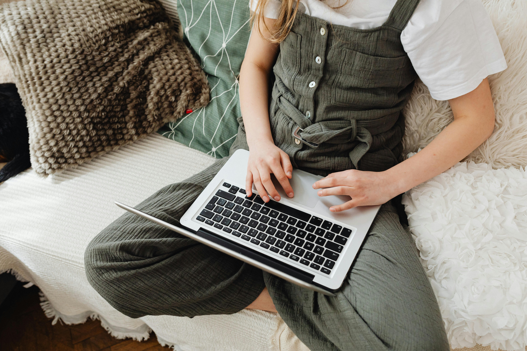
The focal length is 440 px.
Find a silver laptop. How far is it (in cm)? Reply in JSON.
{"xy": [275, 227], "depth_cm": 72.6}
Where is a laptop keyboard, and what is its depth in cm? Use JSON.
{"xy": [276, 228], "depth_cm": 72.5}
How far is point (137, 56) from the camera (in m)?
0.993
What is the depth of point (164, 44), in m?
1.019
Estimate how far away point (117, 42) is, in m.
0.976
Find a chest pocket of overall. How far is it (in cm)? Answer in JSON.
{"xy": [368, 80], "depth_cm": 74.2}
